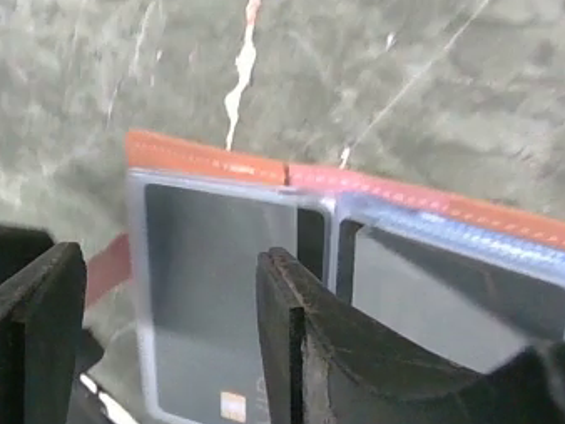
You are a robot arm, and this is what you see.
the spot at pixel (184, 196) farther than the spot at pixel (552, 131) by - 2.1 inches
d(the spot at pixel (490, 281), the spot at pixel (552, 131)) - 1.4 inches
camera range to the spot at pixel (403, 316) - 6.7 inches
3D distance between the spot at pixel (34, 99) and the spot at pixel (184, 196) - 3.6 inches
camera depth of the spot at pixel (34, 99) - 9.6 inches
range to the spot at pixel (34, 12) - 8.9 inches
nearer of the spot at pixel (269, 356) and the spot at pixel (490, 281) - the spot at pixel (269, 356)
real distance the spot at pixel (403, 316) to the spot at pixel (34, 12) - 6.5 inches
